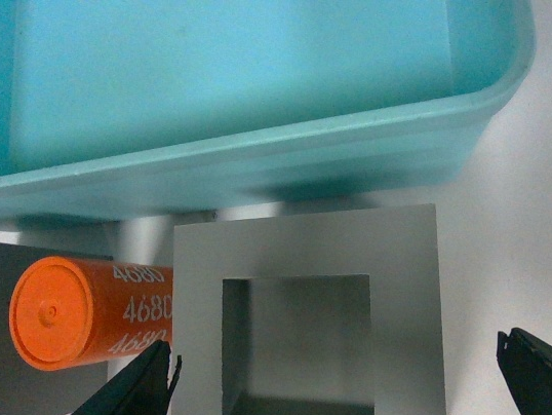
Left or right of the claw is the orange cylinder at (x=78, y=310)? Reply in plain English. The orange cylinder at (x=78, y=310) is positioned to the gripper's left.
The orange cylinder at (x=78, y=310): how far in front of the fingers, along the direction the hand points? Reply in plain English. The approach-axis offset between the TCP and the orange cylinder at (x=78, y=310) is 54 mm.
